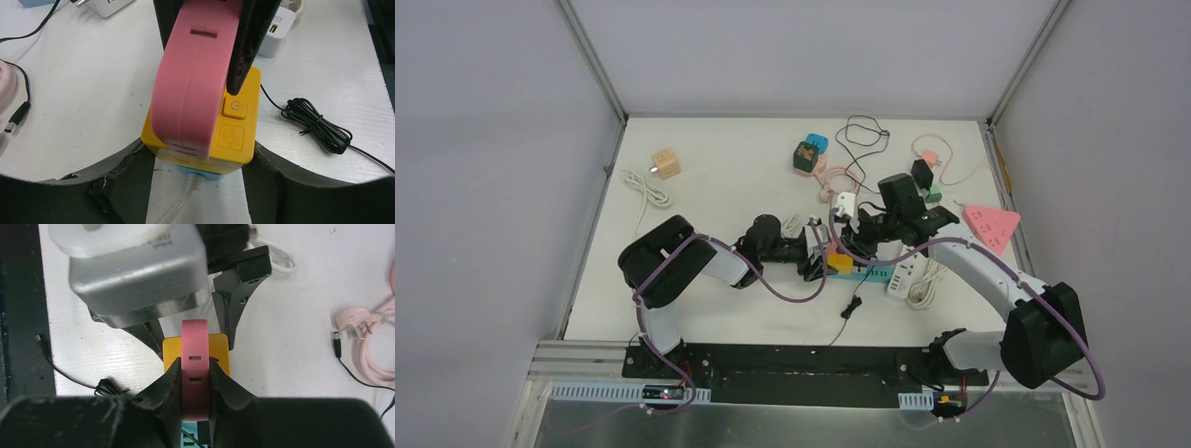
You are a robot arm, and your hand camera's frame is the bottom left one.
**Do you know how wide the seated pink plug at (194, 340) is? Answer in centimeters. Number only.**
1.5

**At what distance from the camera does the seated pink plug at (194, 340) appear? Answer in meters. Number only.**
0.115

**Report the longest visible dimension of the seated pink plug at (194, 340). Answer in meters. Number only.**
0.057

